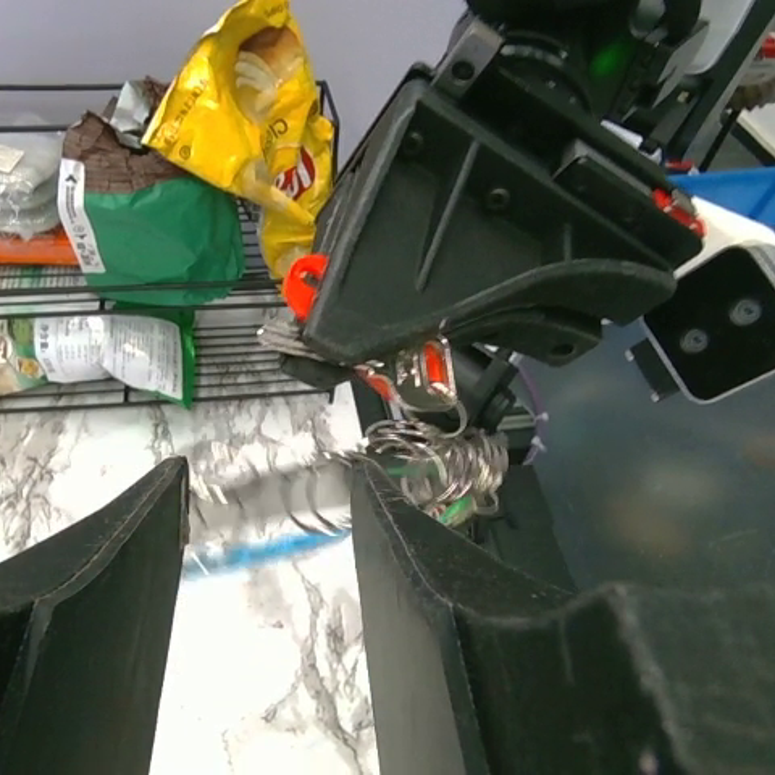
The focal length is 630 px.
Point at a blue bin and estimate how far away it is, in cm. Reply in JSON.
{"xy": [766, 194], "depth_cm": 78.8}
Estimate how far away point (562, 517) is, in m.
0.603
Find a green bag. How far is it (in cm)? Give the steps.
Location: (146, 225)
Edge pixels: (63, 161), (225, 294)
Size in pixels = √((225 − 63)² + (294 − 161)²) = 210 px
Physical size ≈ 16.5 cm
Depth = focal length × physical size ÷ size in pixels = 630 × 16.5 ÷ 210 = 49.5 cm
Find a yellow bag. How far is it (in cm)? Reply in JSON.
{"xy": [238, 120], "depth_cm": 46.3}
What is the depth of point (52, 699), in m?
0.066
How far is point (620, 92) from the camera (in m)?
0.263
